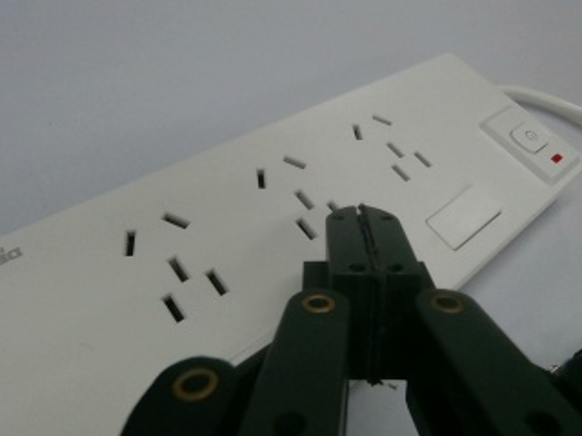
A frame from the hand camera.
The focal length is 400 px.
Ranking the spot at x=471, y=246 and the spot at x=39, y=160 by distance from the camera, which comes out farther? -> the spot at x=39, y=160
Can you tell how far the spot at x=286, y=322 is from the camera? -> 6.7 centimetres
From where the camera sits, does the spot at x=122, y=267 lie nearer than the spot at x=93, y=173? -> yes
